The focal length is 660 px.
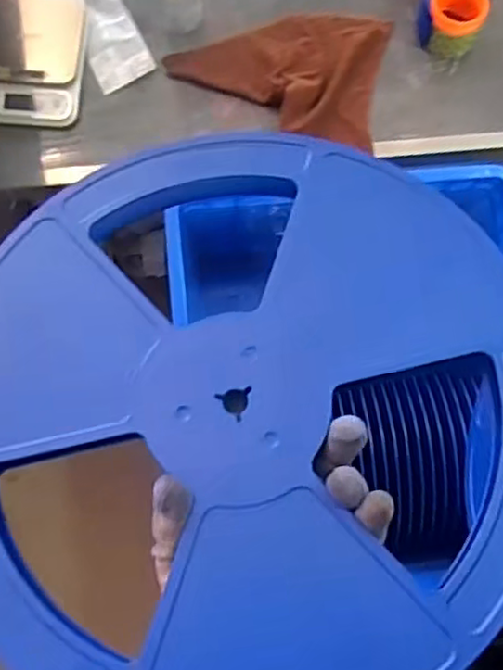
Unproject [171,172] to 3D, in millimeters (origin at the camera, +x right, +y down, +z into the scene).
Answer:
(-46, -93, 385)

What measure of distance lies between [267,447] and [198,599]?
80mm

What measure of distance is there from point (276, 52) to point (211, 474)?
78.4 centimetres

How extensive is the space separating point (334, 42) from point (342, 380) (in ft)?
2.591

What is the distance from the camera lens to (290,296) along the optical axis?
36.0cm

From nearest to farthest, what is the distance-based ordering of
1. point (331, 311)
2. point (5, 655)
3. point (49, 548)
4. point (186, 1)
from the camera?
point (5, 655) → point (331, 311) → point (186, 1) → point (49, 548)

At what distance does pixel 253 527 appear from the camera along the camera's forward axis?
315 millimetres

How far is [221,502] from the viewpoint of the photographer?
32.2 cm

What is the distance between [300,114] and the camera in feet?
3.042

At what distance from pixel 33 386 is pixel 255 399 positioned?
13.7cm

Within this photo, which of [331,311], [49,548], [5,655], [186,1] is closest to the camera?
[5,655]

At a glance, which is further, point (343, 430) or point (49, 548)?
point (49, 548)

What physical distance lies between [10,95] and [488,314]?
82.4 centimetres

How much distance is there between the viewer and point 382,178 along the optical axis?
378mm

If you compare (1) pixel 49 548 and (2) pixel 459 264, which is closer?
(2) pixel 459 264

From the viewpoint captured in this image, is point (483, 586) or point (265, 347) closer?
point (483, 586)

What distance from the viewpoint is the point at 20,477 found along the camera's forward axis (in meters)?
1.255

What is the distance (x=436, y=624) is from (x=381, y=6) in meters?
0.950

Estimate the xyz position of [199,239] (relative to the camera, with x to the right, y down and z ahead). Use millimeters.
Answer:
(-80, -146, 1020)

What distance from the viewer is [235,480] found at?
326mm

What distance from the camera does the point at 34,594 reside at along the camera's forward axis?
0.313 metres

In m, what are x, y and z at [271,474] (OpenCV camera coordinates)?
(0.010, 0.070, 0.325)

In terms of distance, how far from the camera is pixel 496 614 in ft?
0.957
